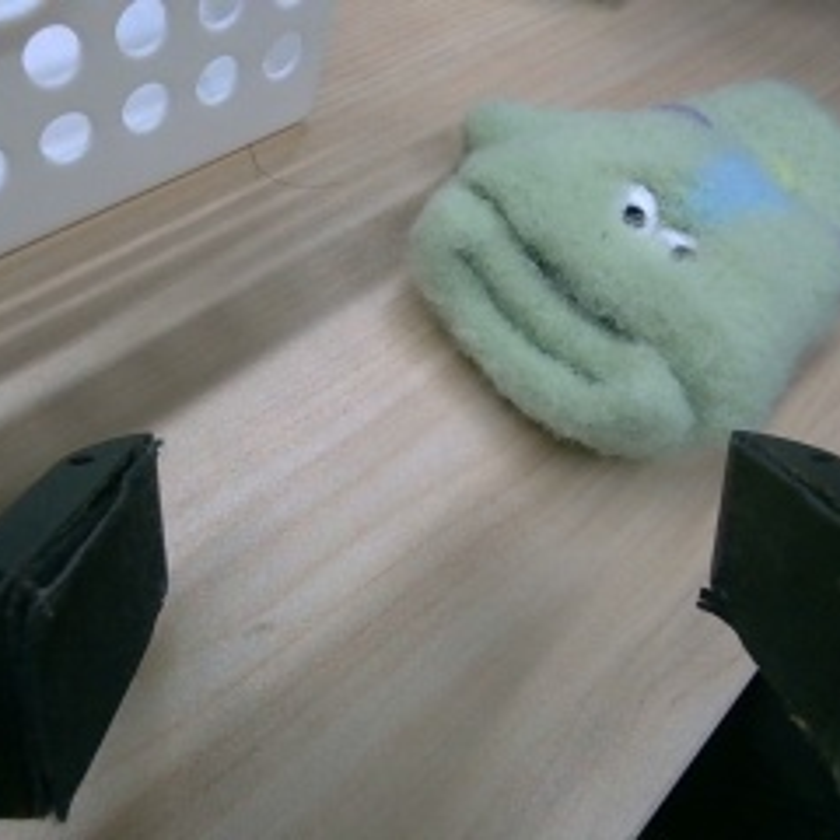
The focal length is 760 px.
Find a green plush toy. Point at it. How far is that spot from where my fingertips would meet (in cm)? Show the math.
Where the fingertips would meet: pixel (446, 470), depth ≈ 11.4 cm
Green plush toy: pixel (652, 243), depth ≈ 13.5 cm
Forward = object depth - fingertip depth = 13.5 - 11.4 = 2.1 cm
Right of the fingertips ≈ 3.9 cm
Down from the fingertips ≈ -3.9 cm
Straight-line distance = √(forward² + right² + down²) = √(2.1² + 3.9² + (-3.9)²) = 5.9 cm
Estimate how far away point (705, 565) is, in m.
0.134
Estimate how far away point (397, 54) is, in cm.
18.6
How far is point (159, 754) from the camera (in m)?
0.102
